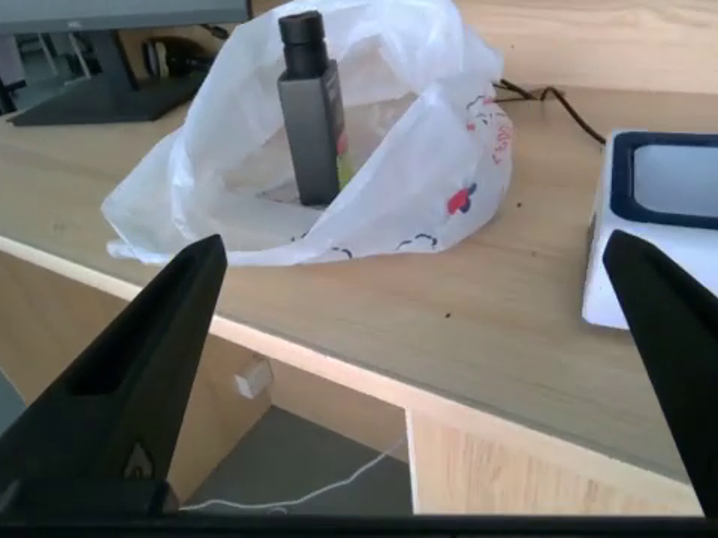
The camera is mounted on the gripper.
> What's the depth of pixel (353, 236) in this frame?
About 29.2 cm.
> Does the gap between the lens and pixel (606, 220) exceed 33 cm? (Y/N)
N.
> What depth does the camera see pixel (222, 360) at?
The depth is 119.7 cm.
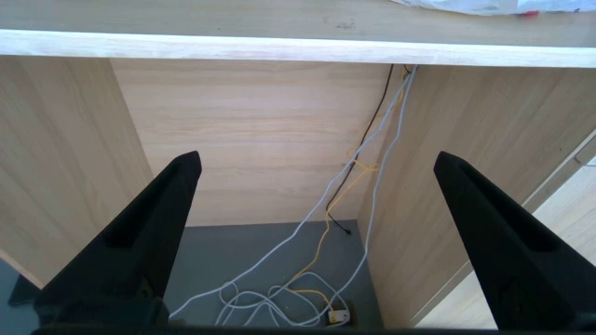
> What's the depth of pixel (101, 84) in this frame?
About 67.4 cm.
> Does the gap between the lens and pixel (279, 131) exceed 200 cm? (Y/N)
N.
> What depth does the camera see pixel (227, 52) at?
The depth is 22.4 cm.
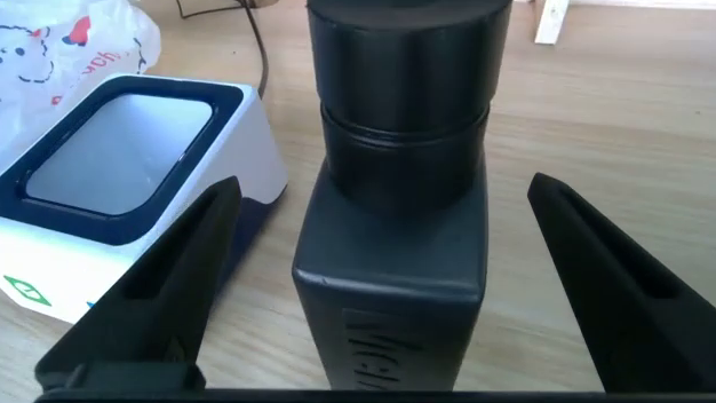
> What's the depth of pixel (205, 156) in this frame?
About 15.0 cm.
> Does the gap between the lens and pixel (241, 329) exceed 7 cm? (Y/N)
Y.
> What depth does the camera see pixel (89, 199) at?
The depth is 14.5 cm.
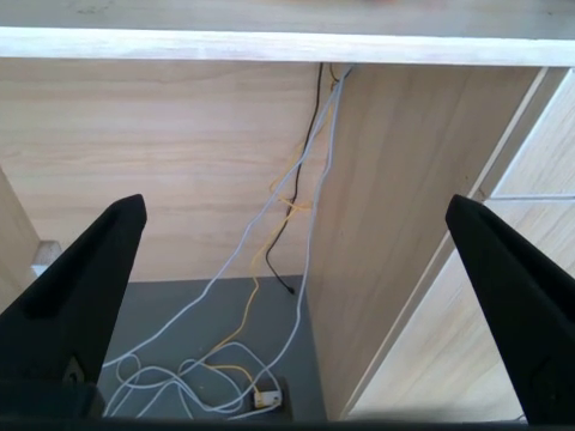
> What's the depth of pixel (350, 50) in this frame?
About 24.5 cm.
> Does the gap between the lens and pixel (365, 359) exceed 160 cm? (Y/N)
N.
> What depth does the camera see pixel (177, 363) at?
The depth is 103.2 cm.
